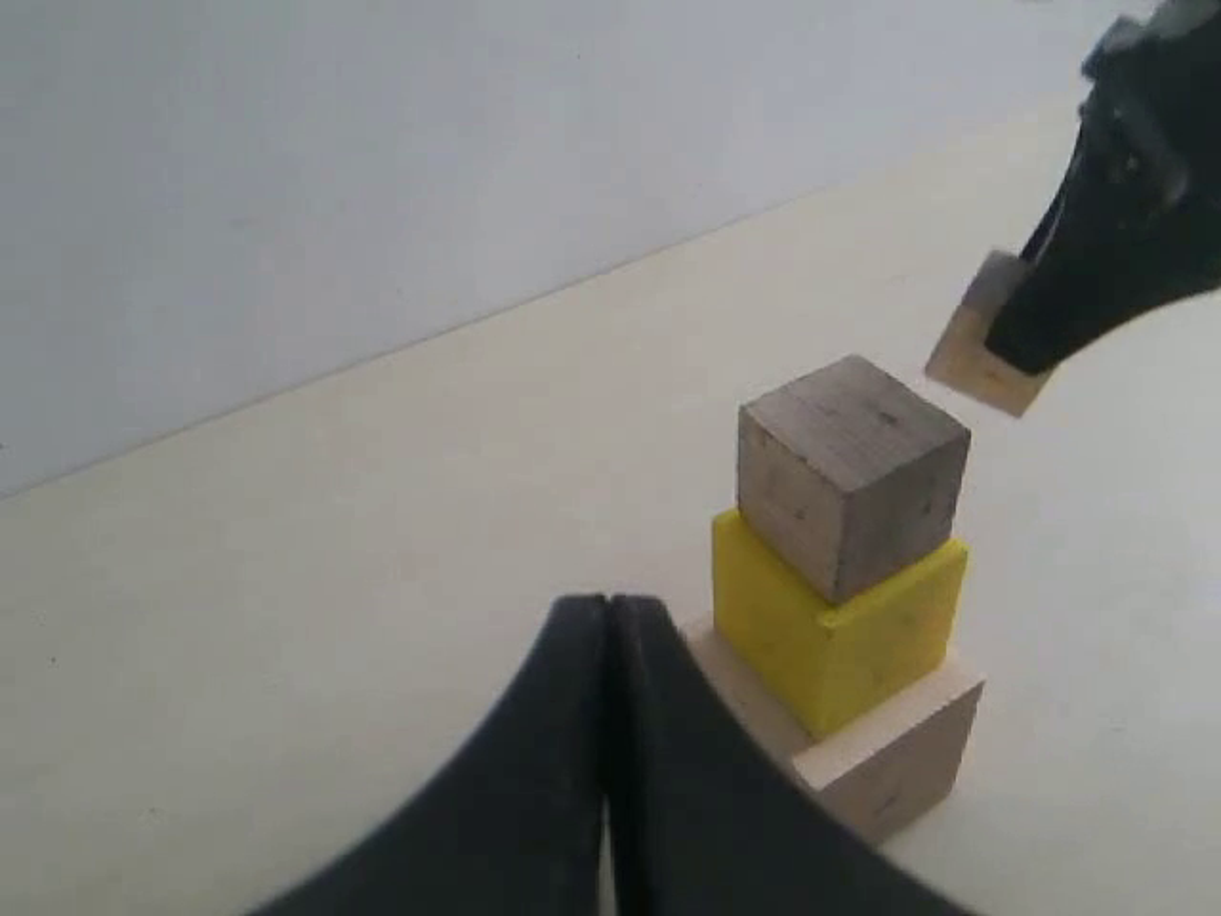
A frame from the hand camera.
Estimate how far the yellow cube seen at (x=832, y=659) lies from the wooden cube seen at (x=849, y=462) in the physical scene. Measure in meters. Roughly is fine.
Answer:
0.07 m
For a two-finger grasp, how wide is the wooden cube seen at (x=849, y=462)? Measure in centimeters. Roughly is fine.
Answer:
7 cm
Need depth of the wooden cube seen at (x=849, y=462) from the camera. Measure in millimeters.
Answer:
274 mm
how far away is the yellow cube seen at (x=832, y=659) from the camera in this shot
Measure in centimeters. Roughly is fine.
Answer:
30 cm
